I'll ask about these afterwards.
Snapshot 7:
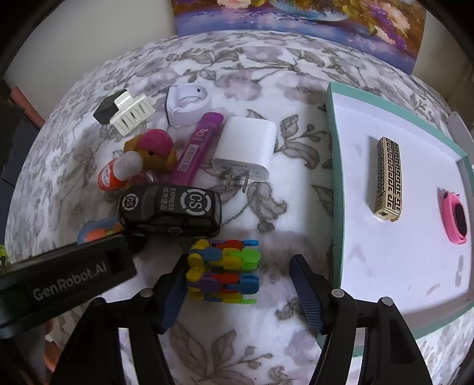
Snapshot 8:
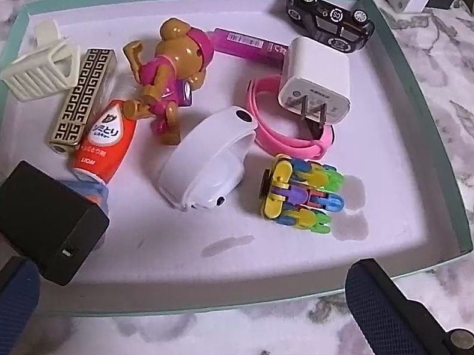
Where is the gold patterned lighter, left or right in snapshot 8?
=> left
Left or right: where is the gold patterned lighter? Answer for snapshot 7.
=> right
